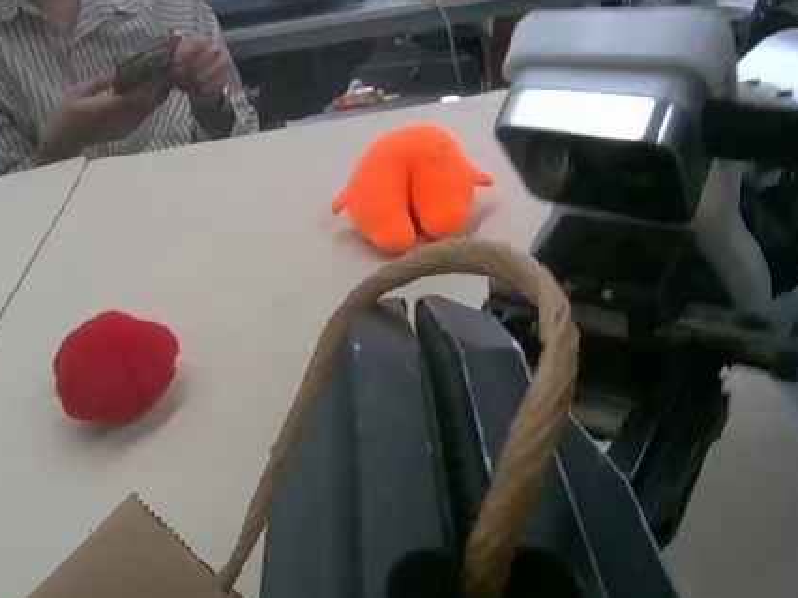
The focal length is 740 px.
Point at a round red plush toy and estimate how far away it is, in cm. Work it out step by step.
Pixel: (117, 360)
Edges: (55, 366), (175, 366)
Apparent span = 175 - 55 = 120 px
Physical span: about 6.0 cm
Depth = focal length * physical span / apparent span = 740 * 6.0 / 120 = 37.0 cm
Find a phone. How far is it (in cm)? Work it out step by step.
Pixel: (150, 60)
Edges: (114, 82), (177, 45)
Apparent span = sqrt((177 - 114)^2 + (82 - 45)^2) = 73 px
Physical span: about 8.3 cm
Depth = focal length * physical span / apparent span = 740 * 8.3 / 73 = 84.1 cm
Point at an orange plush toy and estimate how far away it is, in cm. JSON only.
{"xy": [413, 182], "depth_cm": 49.8}
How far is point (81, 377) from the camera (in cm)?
37.1
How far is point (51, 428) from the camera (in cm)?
39.0
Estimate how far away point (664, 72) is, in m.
0.150
